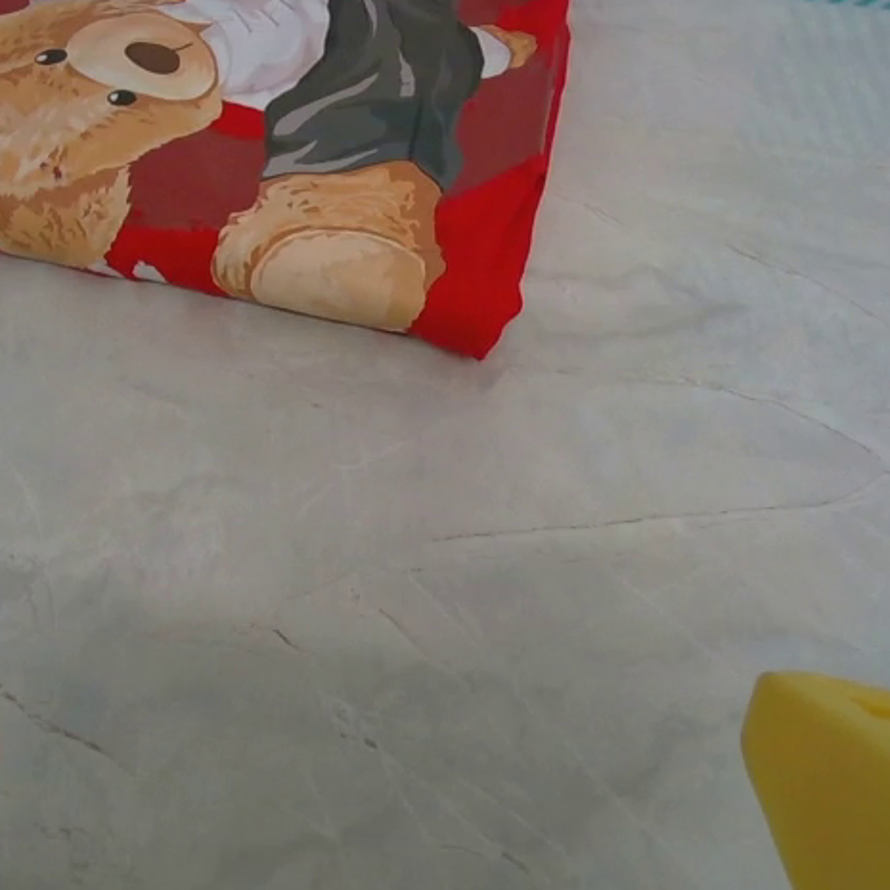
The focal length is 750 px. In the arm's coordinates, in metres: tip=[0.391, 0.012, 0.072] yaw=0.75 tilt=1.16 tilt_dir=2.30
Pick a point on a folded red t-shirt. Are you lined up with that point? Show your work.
Folded red t-shirt: at (506, 221)
Going straight down, the gripper lands at: (348, 824)
Error right in the picture ≈ 0.041 m
Error up in the picture ≈ 0.146 m
Picture right, in the arm's axes = (cos(yaw), sin(yaw)) = (cos(0.75), sin(0.75)) = (0.732, 0.682)
Picture up, in the arm's axes = (-sin(yaw), cos(yaw)) = (-0.682, 0.732)
Move = error right × picture right + error up × picture up = 0.041 × (0.732, 0.682) + 0.146 × (-0.682, 0.732) = (-0.070, 0.135) m
Target = tip + move = (0.391, 0.012) + (-0.070, 0.135) = (0.321, 0.147) m
Distance to move = √((-0.070)² + 0.135²) = 0.152 m
Lined up (within 0.02 m)? 0.152 ≥ 0.02, so no
